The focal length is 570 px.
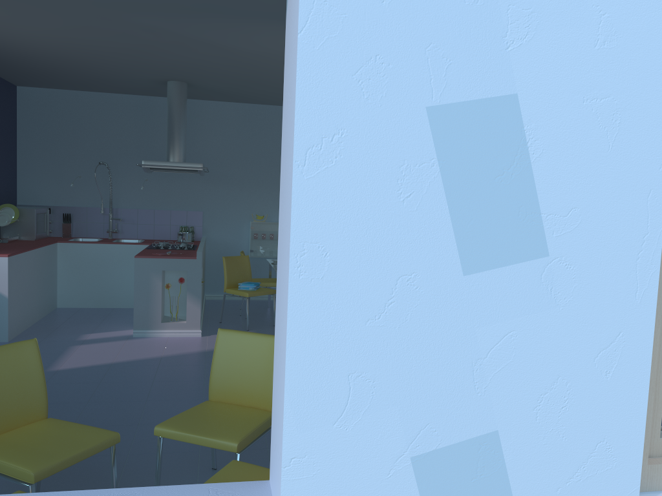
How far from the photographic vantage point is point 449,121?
3.45 ft

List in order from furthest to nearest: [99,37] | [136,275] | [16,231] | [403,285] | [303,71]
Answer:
[16,231]
[136,275]
[99,37]
[403,285]
[303,71]

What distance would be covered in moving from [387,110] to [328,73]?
12 cm

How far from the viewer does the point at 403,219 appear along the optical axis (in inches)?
41.4

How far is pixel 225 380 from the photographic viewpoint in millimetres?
2667

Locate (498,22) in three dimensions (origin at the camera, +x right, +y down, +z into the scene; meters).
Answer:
(0.31, -0.41, 1.05)

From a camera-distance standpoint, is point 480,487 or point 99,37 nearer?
point 480,487

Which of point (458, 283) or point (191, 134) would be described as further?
point (191, 134)

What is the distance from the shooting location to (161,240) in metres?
7.04

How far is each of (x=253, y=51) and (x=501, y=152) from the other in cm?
393

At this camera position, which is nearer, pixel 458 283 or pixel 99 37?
pixel 458 283

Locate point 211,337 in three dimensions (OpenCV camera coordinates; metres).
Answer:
(-1.12, 0.84, 5.38)

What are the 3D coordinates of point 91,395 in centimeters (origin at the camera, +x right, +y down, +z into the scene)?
(-155, 96, 372)

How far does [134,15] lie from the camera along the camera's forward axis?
3808mm

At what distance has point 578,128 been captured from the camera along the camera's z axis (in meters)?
1.10

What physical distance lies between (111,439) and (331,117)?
177 cm

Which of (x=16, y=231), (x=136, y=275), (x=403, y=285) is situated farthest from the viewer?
(x=16, y=231)

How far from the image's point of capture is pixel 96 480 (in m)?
2.64

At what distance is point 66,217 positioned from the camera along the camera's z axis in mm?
6847

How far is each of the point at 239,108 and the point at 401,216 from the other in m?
6.50

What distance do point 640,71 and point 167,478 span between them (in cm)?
252

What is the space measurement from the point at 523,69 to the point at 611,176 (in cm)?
28

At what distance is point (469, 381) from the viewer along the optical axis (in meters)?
1.11
